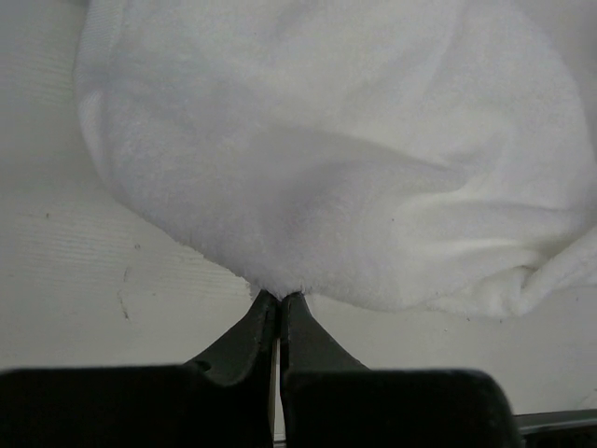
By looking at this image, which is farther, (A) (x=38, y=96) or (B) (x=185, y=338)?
(B) (x=185, y=338)

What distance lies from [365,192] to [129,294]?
20.1cm

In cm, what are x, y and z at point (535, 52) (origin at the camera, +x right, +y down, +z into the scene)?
(21.6, -16.2, 33.5)

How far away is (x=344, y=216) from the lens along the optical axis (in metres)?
0.291

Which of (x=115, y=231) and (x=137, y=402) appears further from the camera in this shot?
(x=115, y=231)

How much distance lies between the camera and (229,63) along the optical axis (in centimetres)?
25.6

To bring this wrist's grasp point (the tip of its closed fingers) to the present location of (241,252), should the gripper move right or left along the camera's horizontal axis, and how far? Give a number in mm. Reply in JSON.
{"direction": "left", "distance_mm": 39}

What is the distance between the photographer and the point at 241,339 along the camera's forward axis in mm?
89

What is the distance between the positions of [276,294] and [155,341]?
0.206m

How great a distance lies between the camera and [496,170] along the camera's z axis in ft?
1.150

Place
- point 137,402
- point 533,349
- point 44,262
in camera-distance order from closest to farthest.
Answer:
point 137,402, point 44,262, point 533,349

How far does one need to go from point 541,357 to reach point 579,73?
0.340 meters

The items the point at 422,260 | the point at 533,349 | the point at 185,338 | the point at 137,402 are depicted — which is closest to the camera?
the point at 137,402

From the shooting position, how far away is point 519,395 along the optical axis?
18.04 inches

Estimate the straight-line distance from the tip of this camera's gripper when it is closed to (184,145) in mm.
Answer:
151

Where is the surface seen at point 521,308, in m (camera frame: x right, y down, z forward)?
(0.226, 0.085, 0.375)

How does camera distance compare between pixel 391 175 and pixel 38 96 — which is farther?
pixel 391 175

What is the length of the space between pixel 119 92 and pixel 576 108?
1.372 ft

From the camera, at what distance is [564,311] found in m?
0.457

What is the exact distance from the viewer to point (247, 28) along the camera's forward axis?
25.6 cm

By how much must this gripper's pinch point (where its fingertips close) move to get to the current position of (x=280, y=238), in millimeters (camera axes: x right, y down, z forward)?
(-10, -16, 131)

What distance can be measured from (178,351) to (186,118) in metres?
0.184

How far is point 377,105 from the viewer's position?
30.2 cm

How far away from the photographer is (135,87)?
237 mm

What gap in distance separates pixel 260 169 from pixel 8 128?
164 millimetres

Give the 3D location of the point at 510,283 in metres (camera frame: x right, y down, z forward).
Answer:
(0.211, 0.058, 0.370)

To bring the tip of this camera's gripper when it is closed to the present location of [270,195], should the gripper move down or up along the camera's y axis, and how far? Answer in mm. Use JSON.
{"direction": "up", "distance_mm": 48}
